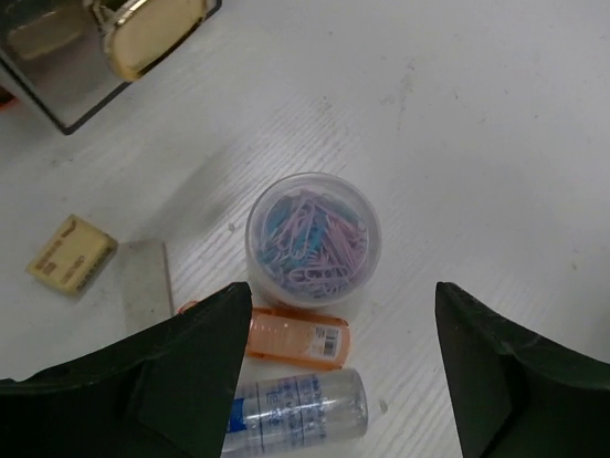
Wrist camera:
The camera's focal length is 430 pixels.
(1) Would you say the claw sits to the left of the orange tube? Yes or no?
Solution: No.
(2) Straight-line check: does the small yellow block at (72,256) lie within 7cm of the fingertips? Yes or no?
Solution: No.
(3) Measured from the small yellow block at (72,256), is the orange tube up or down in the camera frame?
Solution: Down.
